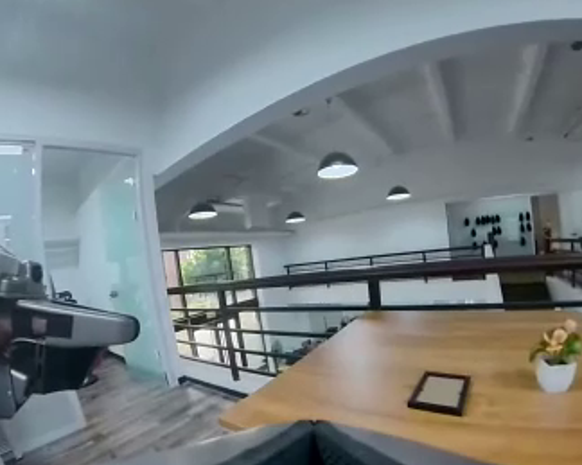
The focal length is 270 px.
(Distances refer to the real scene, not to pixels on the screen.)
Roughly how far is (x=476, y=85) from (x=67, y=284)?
688.7 centimetres

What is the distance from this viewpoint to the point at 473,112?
428.9 centimetres

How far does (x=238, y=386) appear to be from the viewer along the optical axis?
2.08 metres

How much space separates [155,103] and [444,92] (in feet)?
13.41

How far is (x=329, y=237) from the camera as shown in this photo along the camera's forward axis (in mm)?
6794

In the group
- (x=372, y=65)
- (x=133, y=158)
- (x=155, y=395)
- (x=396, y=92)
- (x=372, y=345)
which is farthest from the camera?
(x=396, y=92)

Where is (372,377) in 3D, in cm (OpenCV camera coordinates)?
(20.7, 36.4, 60.0)

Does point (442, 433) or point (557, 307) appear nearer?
point (442, 433)

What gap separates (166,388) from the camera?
230.6 centimetres

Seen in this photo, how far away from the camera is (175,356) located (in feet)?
7.91

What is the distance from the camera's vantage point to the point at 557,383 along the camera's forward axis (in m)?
0.34

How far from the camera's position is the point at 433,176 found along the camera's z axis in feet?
18.30

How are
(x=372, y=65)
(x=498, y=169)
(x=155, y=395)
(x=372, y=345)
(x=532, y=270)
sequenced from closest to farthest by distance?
(x=372, y=345) → (x=532, y=270) → (x=372, y=65) → (x=155, y=395) → (x=498, y=169)

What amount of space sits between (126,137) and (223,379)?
2469 millimetres

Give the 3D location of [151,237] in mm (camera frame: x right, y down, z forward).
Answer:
(-1337, 17, 2506)

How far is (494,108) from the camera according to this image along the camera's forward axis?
4042 millimetres

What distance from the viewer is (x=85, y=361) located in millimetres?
204

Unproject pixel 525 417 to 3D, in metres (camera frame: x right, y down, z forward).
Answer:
(0.427, 0.314, 0.312)

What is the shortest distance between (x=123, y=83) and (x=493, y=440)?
11.397ft

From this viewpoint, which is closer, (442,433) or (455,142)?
(442,433)

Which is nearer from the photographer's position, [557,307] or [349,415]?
[349,415]

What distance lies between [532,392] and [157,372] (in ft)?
9.78

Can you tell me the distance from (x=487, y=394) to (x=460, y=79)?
4666 millimetres
